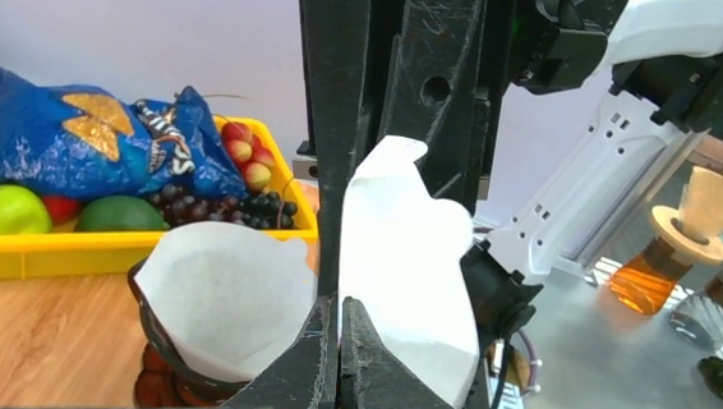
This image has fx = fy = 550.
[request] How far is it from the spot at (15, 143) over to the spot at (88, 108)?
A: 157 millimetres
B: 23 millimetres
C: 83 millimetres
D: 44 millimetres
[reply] C
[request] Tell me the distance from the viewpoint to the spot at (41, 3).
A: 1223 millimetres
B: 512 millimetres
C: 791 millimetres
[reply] C
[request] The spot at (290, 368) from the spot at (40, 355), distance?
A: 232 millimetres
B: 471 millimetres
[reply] B
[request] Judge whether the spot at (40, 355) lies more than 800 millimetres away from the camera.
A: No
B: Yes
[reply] A
